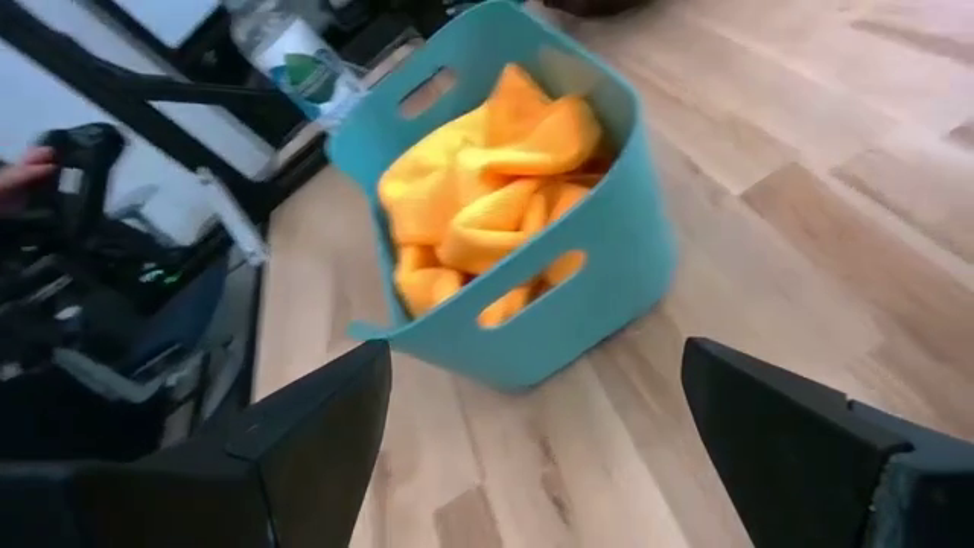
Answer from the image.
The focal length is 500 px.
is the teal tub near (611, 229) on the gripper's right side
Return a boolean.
true
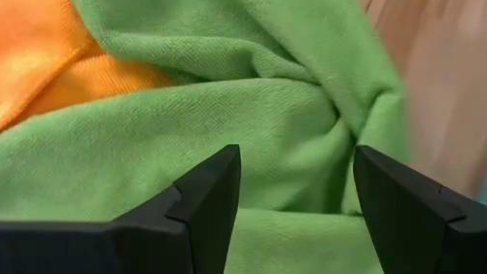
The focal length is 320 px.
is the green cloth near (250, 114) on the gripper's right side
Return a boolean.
false
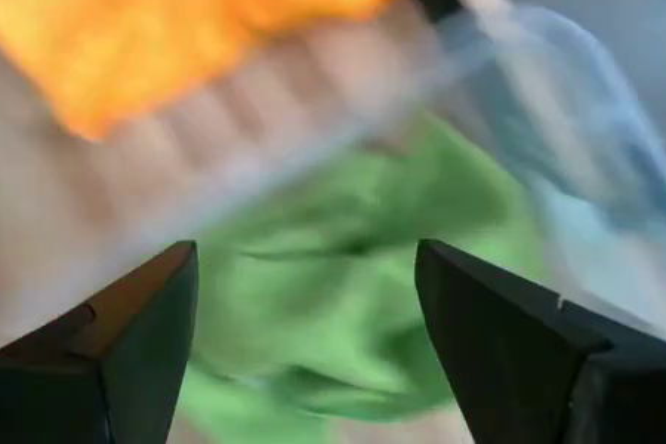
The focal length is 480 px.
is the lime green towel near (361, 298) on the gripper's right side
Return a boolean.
true
